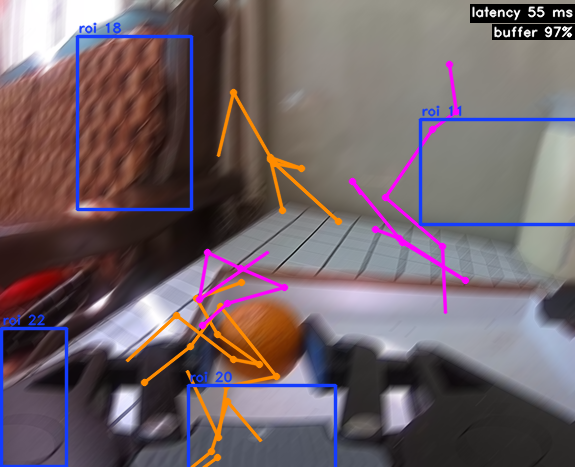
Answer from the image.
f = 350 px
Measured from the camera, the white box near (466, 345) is 0.27 m away.
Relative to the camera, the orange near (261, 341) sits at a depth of 0.13 m.
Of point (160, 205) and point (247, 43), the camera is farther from point (247, 43).
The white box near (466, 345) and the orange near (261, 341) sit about 0.24 m from each other.
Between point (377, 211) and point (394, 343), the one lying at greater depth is point (377, 211).
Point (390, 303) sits 0.30 m from the camera.
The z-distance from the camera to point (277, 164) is 0.67 m.
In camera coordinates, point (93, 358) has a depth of 0.08 m.
